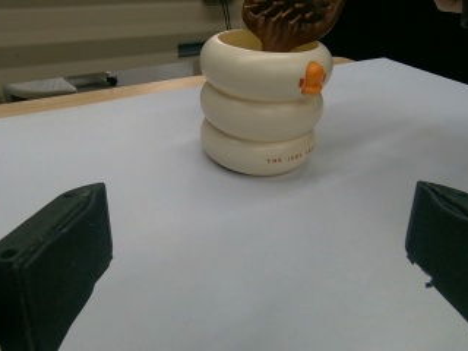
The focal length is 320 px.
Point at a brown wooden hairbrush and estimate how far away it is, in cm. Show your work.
Location: (288, 24)
Edge pixels: (247, 26), (332, 26)
Apparent size = 332 - 247 = 85 px
Actual size: about 6.7 cm
Distance = focal length * actual size / apparent size = 320 * 6.7 / 85 = 25.2 cm
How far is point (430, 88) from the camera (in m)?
0.47
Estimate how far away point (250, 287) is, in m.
0.18
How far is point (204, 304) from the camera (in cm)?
16.9
